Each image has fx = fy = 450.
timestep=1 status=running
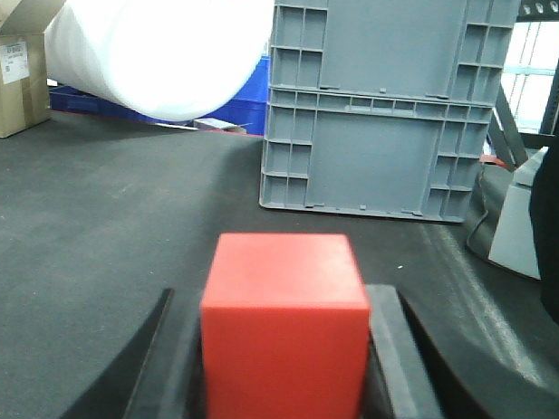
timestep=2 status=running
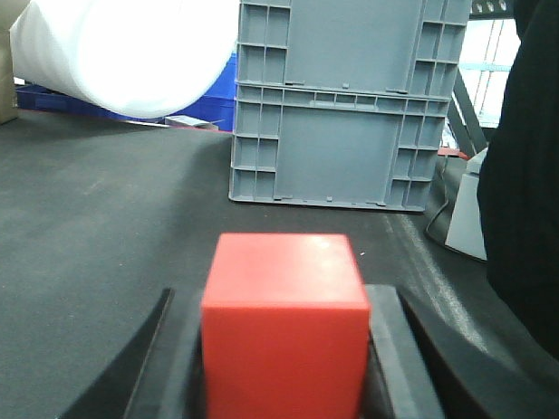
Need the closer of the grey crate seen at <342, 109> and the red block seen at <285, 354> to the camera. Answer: The red block.
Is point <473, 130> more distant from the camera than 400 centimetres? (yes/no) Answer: No.
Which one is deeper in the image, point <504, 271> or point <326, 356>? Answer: Point <504, 271>.
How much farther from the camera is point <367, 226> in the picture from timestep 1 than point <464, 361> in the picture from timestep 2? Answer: 74.0 centimetres.
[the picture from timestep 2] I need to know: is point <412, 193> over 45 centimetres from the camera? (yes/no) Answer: Yes.
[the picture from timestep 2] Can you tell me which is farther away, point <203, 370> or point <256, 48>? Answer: Point <256, 48>.
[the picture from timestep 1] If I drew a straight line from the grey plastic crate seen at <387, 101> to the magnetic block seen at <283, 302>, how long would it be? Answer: Approximately 74.9 centimetres.
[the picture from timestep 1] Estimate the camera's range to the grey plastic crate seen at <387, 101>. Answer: Approximately 78.1 centimetres.
